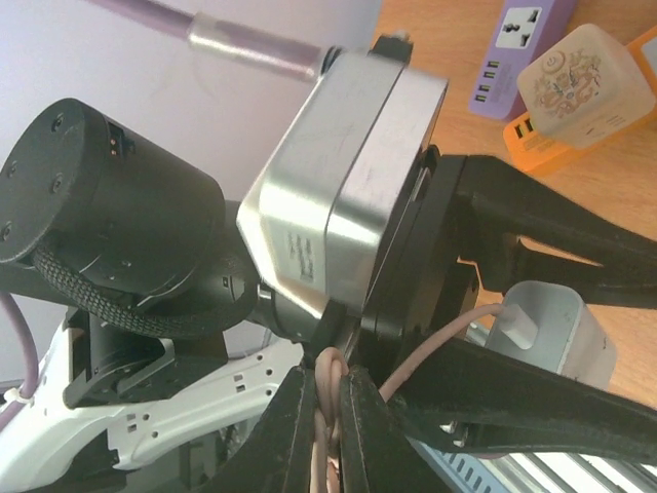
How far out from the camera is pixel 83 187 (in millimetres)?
118

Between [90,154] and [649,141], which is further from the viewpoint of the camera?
[649,141]

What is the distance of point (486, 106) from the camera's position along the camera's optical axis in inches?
14.94

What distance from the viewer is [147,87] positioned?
501mm

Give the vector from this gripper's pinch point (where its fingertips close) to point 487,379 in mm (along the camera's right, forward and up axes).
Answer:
(41, 8, -1)

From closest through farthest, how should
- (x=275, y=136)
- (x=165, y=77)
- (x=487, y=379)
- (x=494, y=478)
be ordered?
(x=487, y=379)
(x=494, y=478)
(x=165, y=77)
(x=275, y=136)

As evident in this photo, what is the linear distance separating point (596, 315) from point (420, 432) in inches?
10.62

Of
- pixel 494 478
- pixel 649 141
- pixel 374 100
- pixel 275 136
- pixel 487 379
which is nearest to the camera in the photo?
pixel 374 100

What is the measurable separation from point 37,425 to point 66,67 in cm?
38.8

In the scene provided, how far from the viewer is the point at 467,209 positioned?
0.132 m

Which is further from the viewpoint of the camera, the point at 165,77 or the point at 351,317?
the point at 165,77

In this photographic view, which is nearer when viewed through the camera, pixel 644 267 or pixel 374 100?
pixel 374 100

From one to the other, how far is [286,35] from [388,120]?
54.8 cm

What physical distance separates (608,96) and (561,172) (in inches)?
4.60

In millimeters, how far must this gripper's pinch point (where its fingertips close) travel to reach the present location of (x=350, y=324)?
28

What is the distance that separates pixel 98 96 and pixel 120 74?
0.037 m

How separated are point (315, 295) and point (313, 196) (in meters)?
0.051

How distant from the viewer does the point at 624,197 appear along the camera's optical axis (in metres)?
0.311

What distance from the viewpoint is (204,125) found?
1.828 feet

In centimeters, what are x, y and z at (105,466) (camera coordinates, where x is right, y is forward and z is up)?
(-19.6, 35.5, -19.9)

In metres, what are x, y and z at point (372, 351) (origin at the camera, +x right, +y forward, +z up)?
(0.013, 0.112, -0.030)

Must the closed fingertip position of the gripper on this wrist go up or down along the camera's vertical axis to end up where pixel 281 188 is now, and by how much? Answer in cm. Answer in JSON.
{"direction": "up", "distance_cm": 4.5}

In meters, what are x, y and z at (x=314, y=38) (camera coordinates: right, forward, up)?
(-0.016, 0.577, 0.294)

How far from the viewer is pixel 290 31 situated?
557 mm

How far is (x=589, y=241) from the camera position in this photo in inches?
4.59

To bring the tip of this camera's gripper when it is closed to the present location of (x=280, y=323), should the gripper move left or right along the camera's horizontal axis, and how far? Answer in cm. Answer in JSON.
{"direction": "left", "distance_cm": 1.9}

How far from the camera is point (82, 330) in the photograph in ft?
0.772
